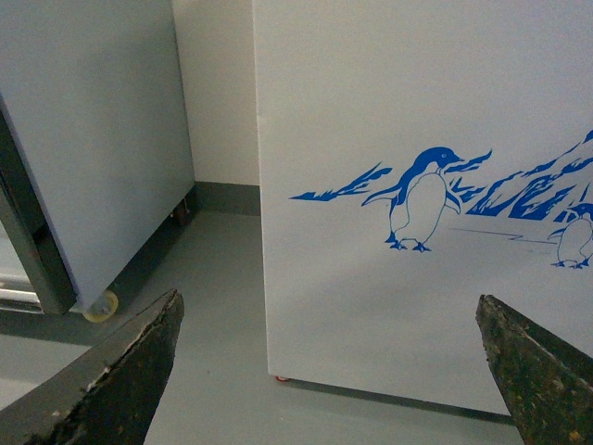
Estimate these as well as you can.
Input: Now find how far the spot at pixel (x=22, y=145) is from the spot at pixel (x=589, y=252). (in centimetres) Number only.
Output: 72.0
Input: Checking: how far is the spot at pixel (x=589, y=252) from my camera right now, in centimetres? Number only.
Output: 38.7
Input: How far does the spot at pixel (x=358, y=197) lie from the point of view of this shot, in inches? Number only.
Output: 16.0
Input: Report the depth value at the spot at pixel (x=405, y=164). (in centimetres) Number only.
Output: 37.8
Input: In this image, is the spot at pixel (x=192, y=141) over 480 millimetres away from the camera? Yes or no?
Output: yes
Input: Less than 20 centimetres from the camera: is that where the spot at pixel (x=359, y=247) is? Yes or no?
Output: no
